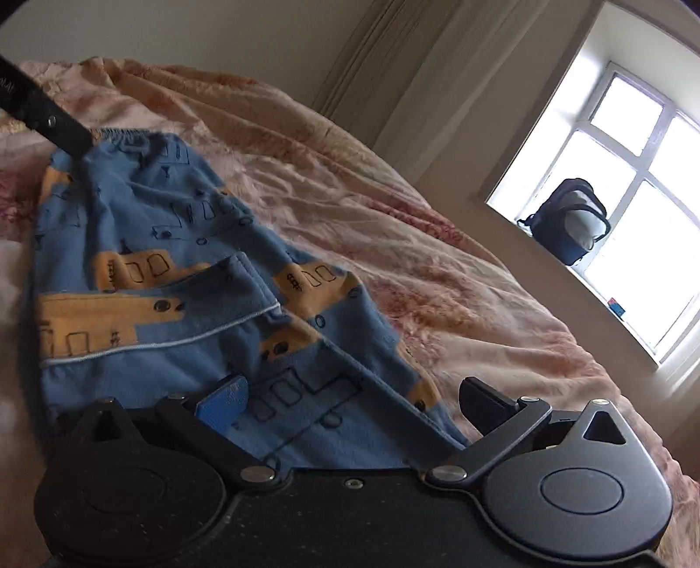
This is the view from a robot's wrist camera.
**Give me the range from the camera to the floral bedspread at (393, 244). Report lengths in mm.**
Roughly 325mm from the viewpoint.

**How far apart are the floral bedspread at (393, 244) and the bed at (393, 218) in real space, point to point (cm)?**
It comes to 5.5cm.

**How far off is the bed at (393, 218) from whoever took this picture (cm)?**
The camera is 36.5cm from the bed at (393, 218).

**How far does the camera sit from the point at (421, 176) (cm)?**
165.5cm.

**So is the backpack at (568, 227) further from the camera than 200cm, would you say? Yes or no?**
No.

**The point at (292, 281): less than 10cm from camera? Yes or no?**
No.

